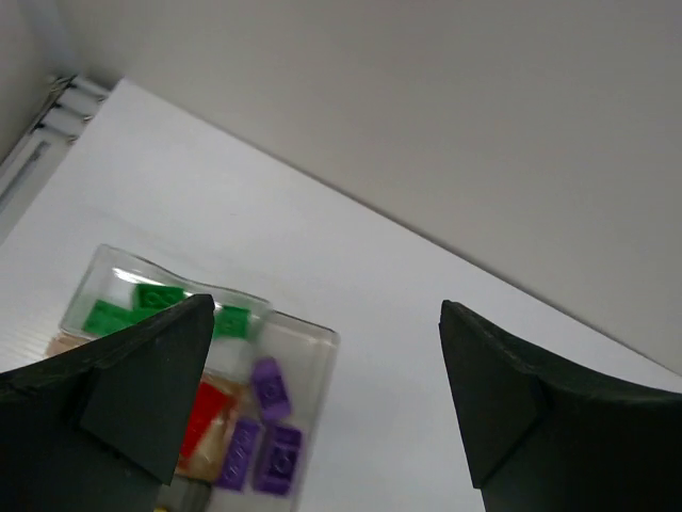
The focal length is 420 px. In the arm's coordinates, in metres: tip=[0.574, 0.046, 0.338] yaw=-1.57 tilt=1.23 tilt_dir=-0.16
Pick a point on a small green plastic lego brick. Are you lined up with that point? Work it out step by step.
Small green plastic lego brick: pixel (230, 319)
Where the gripper would land if lowered vertically: (212, 364)
Offset right in the picture ≈ 0.014 m
Offset up in the picture ≈ 0.045 m
Picture right, in the arm's axes = (cos(yaw), sin(yaw)) = (cos(-1.57), sin(-1.57)) = (0.001, -1.000)
Picture up, in the arm's axes = (-sin(yaw), cos(yaw)) = (1.000, 0.001)
Move = offset right * picture right + offset up * picture up = 0.014 * (0.001, -1.000) + 0.045 * (1.000, 0.001) = (0.045, -0.014) m
Target = tip + move = (0.574, 0.046) + (0.045, -0.014) = (0.619, 0.032) m
Distance to move = sqrt(0.045^2 + (-0.014)^2) = 0.047 m
Lined up (within 0.02 m)? 0.047 >= 0.02, so no
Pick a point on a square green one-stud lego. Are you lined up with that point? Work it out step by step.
Square green one-stud lego: pixel (157, 298)
Where the gripper would land if lowered vertically: (212, 364)
Offset right in the picture ≈ -0.061 m
Offset up in the picture ≈ 0.061 m
Picture right, in the arm's axes = (cos(yaw), sin(yaw)) = (cos(-1.57), sin(-1.57)) = (0.001, -1.000)
Picture up, in the arm's axes = (-sin(yaw), cos(yaw)) = (1.000, 0.001)
Move = offset right * picture right + offset up * picture up = -0.061 * (0.001, -1.000) + 0.061 * (1.000, 0.001) = (0.061, 0.061) m
Target = tip + move = (0.574, 0.046) + (0.061, 0.061) = (0.635, 0.107) m
Distance to move = sqrt(0.061^2 + 0.061^2) = 0.086 m
Lined up (within 0.02 m)? 0.086 >= 0.02, so no
